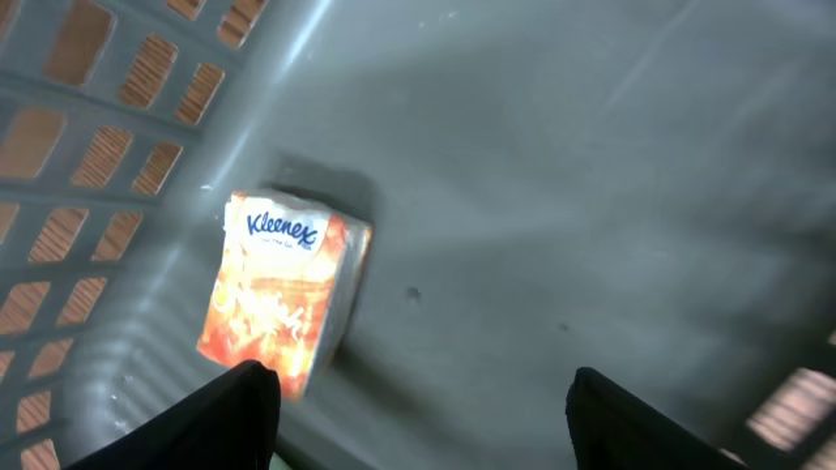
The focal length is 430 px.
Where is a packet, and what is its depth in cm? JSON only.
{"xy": [294, 243], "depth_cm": 15.9}
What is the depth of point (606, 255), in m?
0.16
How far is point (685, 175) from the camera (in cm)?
15.4
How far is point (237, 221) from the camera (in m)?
0.16
